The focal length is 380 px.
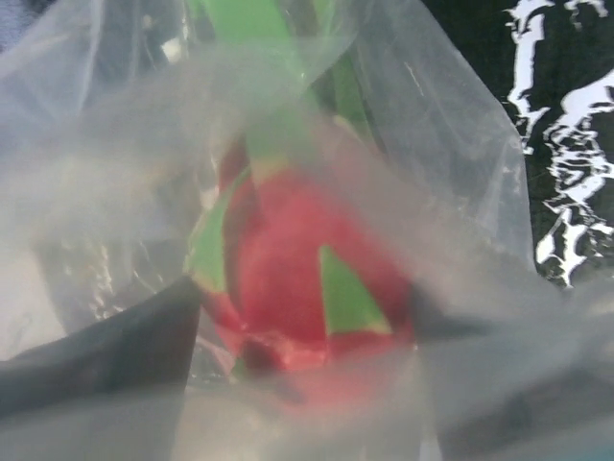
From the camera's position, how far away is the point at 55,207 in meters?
0.23

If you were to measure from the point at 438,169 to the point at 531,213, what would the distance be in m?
0.05

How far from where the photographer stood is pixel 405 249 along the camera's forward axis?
172 millimetres

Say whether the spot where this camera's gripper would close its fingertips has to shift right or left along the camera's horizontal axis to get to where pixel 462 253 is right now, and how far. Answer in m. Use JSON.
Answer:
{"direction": "right", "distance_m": 0.074}

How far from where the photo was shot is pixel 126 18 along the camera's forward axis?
0.17 metres

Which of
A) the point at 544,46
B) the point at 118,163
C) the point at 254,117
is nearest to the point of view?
the point at 544,46

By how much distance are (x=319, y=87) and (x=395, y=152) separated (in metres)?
0.04

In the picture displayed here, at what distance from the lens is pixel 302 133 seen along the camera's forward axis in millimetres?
172

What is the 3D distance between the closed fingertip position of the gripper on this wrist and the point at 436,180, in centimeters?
7.4

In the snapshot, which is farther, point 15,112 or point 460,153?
point 15,112

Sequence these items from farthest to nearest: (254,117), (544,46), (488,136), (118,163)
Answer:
(118,163) > (254,117) > (488,136) > (544,46)

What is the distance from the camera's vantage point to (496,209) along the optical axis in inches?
6.55

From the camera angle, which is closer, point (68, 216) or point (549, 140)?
point (549, 140)

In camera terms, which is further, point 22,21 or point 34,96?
point 34,96

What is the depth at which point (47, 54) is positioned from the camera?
0.562 feet

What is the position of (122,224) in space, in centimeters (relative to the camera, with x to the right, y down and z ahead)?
(-11.9, -0.7, 23.5)

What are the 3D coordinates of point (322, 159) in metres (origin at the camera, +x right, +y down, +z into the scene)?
(0.005, -0.034, 0.171)

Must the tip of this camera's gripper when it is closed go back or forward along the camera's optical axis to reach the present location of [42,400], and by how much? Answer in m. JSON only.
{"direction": "back", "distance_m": 0.117}

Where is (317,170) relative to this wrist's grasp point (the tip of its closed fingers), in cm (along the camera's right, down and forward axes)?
(0.5, -4.8, 2.1)

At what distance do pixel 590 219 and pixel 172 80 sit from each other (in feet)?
0.65

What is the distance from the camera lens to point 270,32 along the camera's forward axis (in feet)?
0.49

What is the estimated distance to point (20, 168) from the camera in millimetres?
216

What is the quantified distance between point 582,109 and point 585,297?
3.62 inches

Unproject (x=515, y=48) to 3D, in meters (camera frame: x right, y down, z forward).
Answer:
(0.073, -0.067, 0.133)

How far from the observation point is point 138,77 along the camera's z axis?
17.9cm

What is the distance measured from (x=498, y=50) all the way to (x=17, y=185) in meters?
0.27

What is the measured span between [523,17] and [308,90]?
82 millimetres
